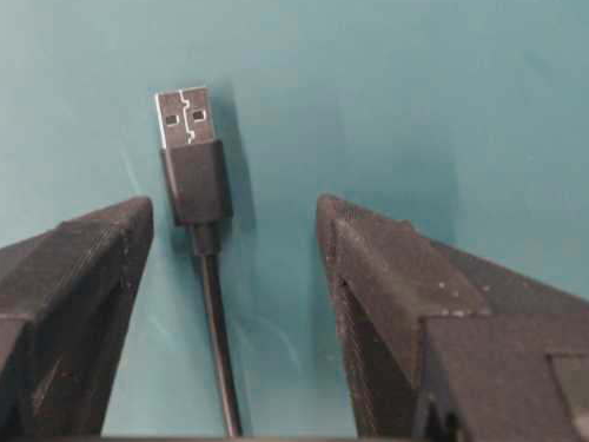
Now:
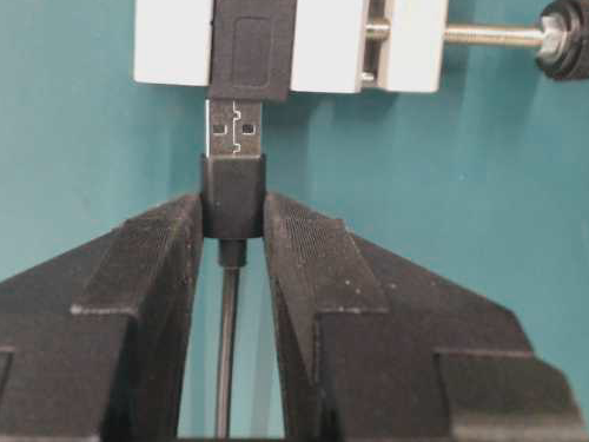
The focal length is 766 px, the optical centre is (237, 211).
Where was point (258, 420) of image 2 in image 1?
out of view
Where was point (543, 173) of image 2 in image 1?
out of view
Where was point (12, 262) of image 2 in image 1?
out of view
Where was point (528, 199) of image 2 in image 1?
out of view
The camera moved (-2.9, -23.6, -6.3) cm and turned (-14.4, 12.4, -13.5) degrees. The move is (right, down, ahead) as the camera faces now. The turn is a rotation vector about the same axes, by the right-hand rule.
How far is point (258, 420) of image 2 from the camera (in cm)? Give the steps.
In image 1: out of view, so can't triangulate
Depth ≈ 21.7 cm
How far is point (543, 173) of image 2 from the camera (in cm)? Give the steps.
In image 1: out of view, so can't triangulate
Depth ≈ 21.3 cm
